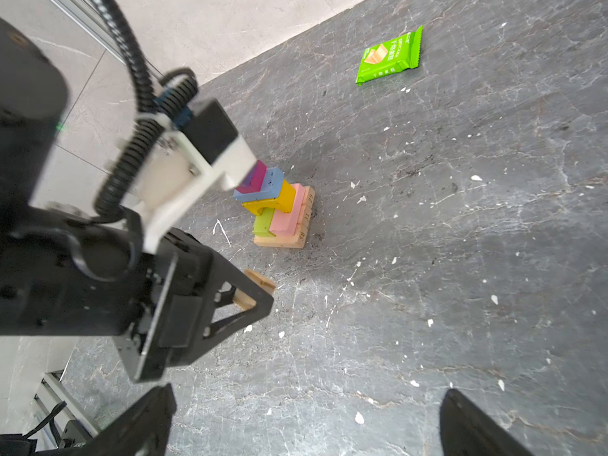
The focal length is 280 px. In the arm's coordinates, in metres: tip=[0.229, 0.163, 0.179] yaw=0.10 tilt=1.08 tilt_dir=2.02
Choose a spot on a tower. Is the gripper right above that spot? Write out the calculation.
Tower: pixel (281, 210)
Spot straight below the gripper: (418, 403)
Error right in the picture ≈ -0.112 m
Error up in the picture ≈ 0.190 m
Picture right, in the arm's axes = (cos(yaw), sin(yaw)) = (cos(0.10), sin(0.10)) = (0.995, 0.100)
Picture up, in the arm's axes = (-sin(yaw), cos(yaw)) = (-0.100, 0.995)
Move = error right × picture right + error up × picture up = -0.112 × (0.995, 0.100) + 0.190 × (-0.100, 0.995) = (-0.130, 0.178) m
Target = tip + move = (0.229, 0.163) + (-0.130, 0.178) = (0.099, 0.341) m
Length of the move = √((-0.130)² + 0.178²) = 0.220 m
Lined up (within 0.02 m)? 0.220 ≥ 0.02, so no
